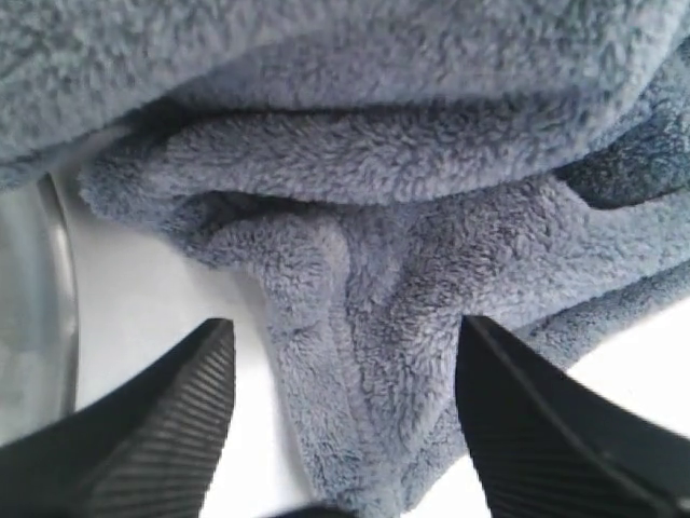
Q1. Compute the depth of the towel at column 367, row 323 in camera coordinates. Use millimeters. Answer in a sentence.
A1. The range from the camera to the towel at column 367, row 323 is 151 millimetres.

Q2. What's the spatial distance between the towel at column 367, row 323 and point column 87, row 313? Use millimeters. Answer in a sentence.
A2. As the crow flies, the towel at column 367, row 323 to point column 87, row 313 is 75 millimetres.

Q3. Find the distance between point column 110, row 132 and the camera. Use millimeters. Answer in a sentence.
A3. Along the camera's viewing axis, point column 110, row 132 is 127 millimetres out.

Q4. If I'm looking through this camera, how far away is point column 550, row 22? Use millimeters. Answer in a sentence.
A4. The distance between the lens and point column 550, row 22 is 90 millimetres.

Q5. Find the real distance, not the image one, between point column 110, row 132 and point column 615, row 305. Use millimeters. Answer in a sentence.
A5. The distance from point column 110, row 132 to point column 615, row 305 is 155 millimetres.

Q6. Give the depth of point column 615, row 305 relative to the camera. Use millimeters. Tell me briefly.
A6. Point column 615, row 305 sits 170 millimetres from the camera.

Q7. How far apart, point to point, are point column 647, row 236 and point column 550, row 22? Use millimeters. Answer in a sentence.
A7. The distance from point column 647, row 236 to point column 550, row 22 is 87 millimetres.

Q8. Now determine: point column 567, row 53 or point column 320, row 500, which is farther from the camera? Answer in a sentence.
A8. In this photo, of point column 567, row 53 and point column 320, row 500, the more distant one is point column 320, row 500.

